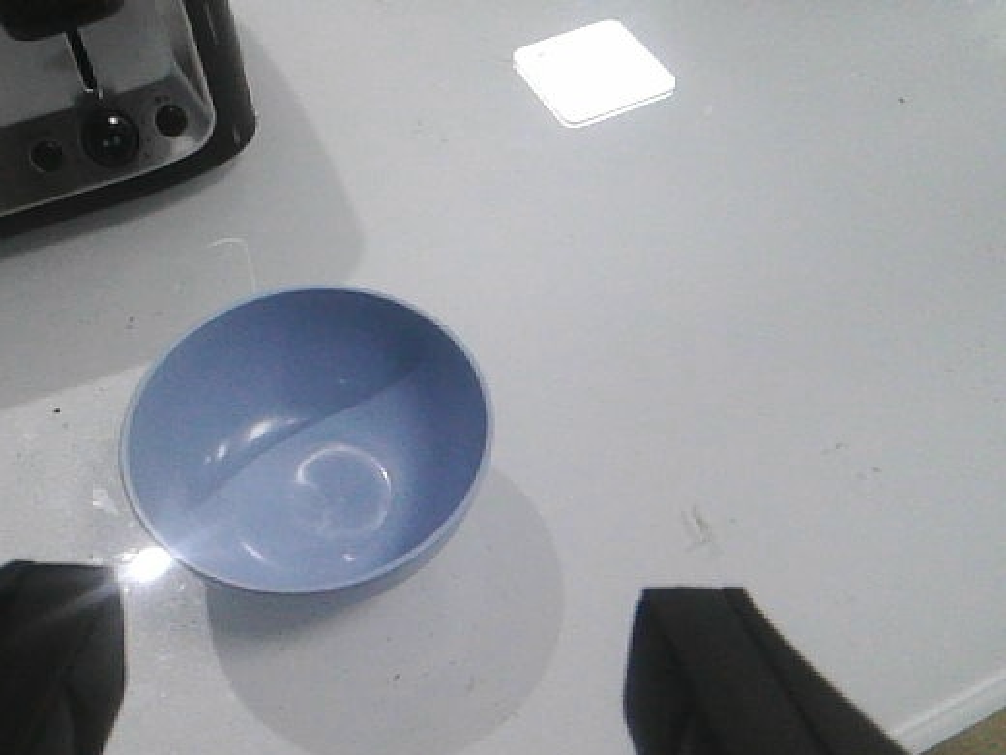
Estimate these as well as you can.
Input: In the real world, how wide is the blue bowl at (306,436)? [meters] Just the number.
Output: 0.131
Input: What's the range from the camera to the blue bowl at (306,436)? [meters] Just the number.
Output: 0.397
